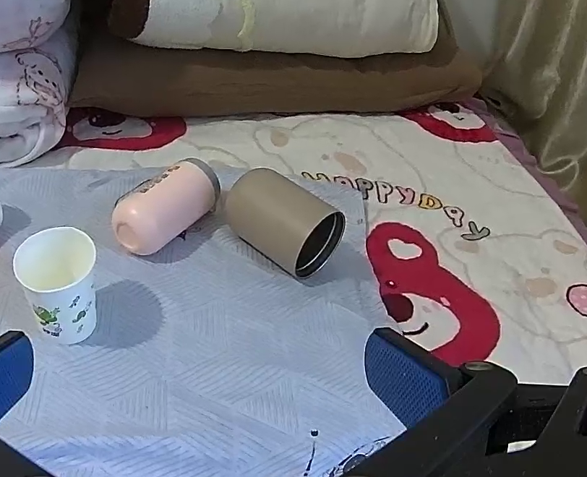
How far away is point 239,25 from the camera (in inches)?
26.93

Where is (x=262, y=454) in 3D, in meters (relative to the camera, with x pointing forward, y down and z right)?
(0.376, 0.160, -0.019)

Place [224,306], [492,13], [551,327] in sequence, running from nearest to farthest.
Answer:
[224,306] < [551,327] < [492,13]

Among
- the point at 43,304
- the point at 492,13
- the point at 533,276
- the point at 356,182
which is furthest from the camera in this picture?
the point at 492,13

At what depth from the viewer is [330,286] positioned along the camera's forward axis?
1.732ft

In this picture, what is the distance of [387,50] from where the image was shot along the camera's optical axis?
79.1 cm

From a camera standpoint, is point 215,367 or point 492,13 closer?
point 215,367

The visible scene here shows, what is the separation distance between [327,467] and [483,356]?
0.22m

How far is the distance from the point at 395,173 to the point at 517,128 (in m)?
0.77

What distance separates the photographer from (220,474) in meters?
0.36

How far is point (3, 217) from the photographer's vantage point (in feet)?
1.71

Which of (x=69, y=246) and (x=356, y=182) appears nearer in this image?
(x=69, y=246)

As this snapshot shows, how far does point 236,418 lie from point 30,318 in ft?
0.67

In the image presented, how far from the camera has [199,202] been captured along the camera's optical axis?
0.54m

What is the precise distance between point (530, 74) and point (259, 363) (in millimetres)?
1126

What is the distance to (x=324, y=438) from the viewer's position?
1.288ft

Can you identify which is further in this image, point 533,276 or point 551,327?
point 533,276

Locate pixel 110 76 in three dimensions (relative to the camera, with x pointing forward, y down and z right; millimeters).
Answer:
(681, -221, -246)

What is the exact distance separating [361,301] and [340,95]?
389 mm

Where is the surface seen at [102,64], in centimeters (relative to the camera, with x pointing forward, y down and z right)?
(68.3, -24.2, -25.9)

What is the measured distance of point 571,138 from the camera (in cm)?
112.2

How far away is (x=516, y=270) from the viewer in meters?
0.63

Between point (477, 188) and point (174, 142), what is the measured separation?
436mm
